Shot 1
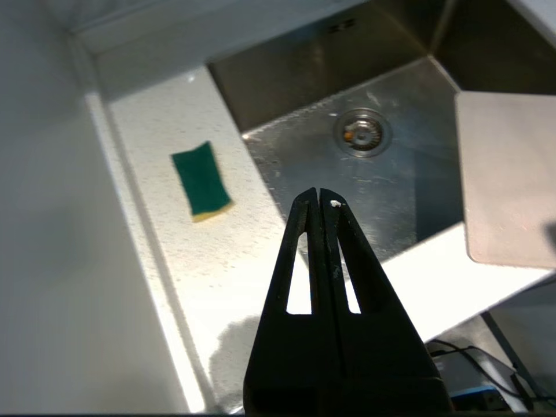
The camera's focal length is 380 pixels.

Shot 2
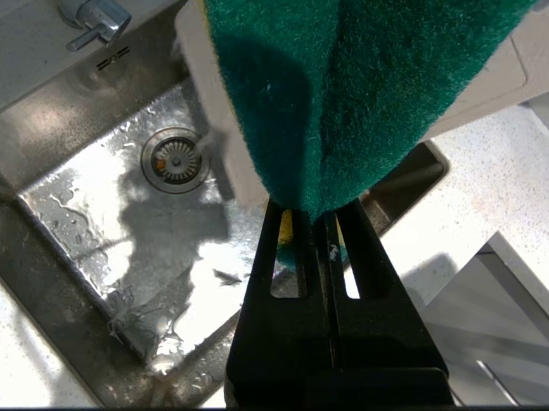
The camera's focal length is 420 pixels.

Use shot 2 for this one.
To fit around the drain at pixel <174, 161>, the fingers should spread 10.4 cm.
